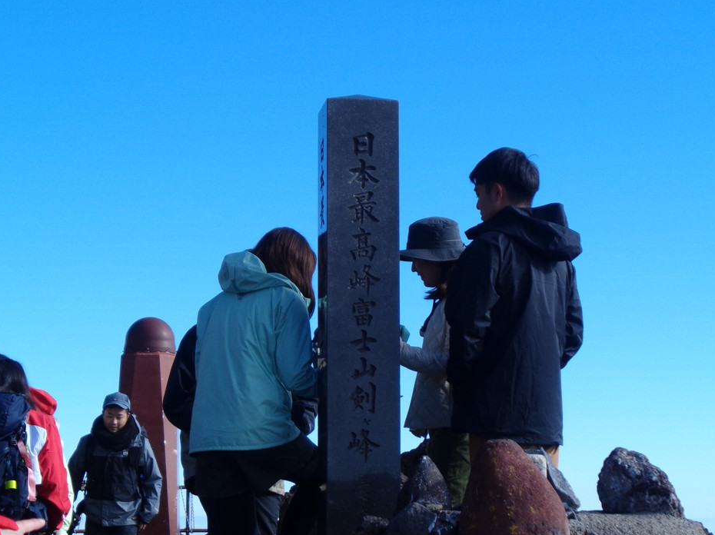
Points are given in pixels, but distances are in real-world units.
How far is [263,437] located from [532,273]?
1.58 meters

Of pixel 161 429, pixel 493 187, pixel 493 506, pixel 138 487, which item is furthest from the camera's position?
pixel 161 429

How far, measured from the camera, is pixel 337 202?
4705 millimetres

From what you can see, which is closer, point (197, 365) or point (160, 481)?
point (197, 365)

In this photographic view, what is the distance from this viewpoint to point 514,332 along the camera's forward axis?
4219 millimetres

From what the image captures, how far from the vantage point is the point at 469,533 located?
386cm

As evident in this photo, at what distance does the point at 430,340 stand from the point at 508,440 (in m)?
1.18

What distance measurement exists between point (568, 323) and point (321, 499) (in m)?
1.66

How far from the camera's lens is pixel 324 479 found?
4.43 metres

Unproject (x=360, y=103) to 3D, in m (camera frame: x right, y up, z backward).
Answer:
(0.02, 0.95, -4.82)

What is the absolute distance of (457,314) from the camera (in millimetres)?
4187

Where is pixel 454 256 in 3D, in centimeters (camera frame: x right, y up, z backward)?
(58, 7, -501)

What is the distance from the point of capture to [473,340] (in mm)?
4129

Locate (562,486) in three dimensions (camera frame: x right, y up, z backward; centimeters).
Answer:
(105, -112, -431)

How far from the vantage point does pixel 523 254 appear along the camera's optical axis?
434 cm

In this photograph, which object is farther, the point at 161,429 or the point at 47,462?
the point at 161,429

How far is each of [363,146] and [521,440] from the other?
184 cm

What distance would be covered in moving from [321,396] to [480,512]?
1.14 metres

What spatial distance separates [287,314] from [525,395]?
1.25 meters

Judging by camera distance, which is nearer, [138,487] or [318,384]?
[318,384]

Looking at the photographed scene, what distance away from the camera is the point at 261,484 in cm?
392

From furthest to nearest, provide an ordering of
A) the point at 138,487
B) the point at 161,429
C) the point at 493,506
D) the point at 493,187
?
the point at 161,429 > the point at 138,487 > the point at 493,187 > the point at 493,506

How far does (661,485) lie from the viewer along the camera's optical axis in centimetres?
459
